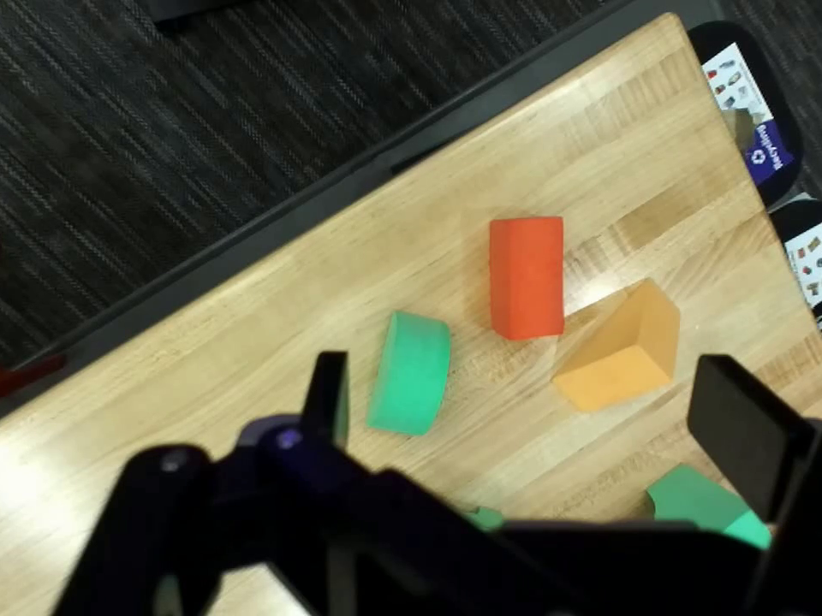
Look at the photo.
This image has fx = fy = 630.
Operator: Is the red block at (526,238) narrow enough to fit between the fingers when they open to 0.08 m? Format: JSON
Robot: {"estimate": true}
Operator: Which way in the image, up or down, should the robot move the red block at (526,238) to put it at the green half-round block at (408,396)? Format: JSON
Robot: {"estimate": "down"}
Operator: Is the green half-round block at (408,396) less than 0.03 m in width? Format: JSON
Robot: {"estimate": false}
